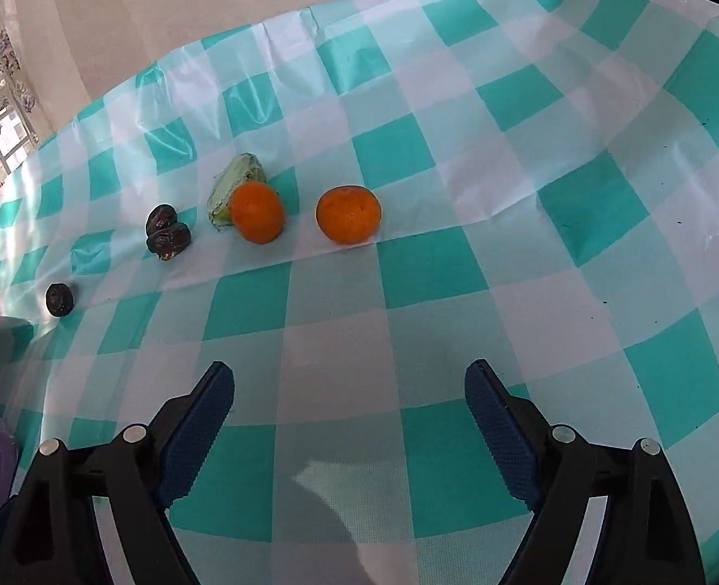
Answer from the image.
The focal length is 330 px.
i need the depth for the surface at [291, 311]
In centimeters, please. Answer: approximately 18.6 cm
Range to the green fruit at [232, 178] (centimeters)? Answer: approximately 24.5 cm
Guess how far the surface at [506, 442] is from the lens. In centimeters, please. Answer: approximately 7.9 cm
